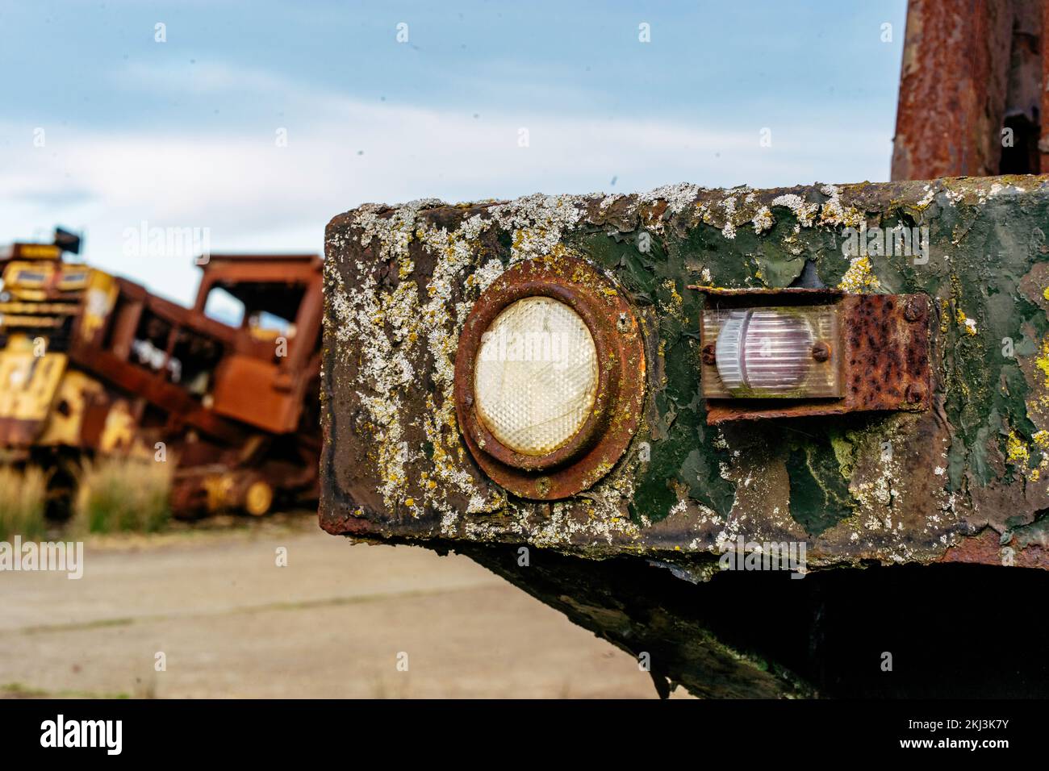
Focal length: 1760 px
how far away is the white reflector lens seen at (536,374) from the round reflector light seen at (549,377)
Roughly is fine. Use a full sentence.
=> The distance separating the round reflector light seen at (549,377) and the white reflector lens seen at (536,374) is roughly 9 millimetres.
Estimate depth: the rusty light bezel seen at (609,380). Roughly is fine. Use a full sentence.
=> The distance from the camera to the rusty light bezel seen at (609,380) comes out to 1031 millimetres.
What's the straight distance from the rusty light bezel seen at (609,380) over to the rectangular clear lens light seen at (772,352)? Roughly is fine. Use a full sentence.
=> The rusty light bezel seen at (609,380) and the rectangular clear lens light seen at (772,352) sit about 114 millimetres from each other.
Distance of the rectangular clear lens light seen at (772,352) from camera < 600 millimetres? Answer yes or no.
=> No.
